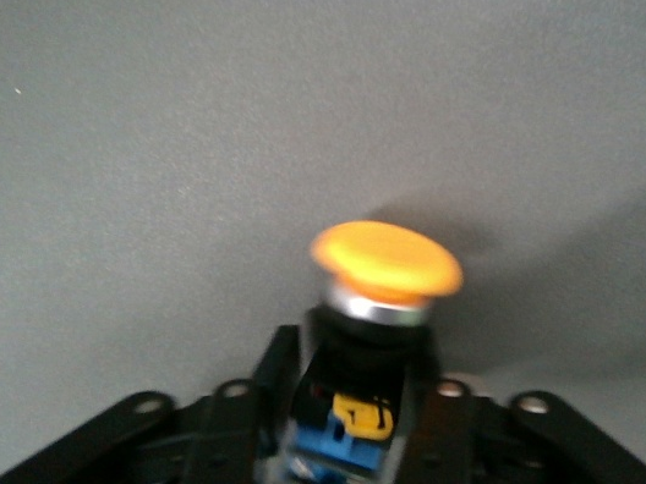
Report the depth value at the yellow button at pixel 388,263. ~127 millimeters
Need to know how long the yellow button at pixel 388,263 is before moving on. ~50 millimeters
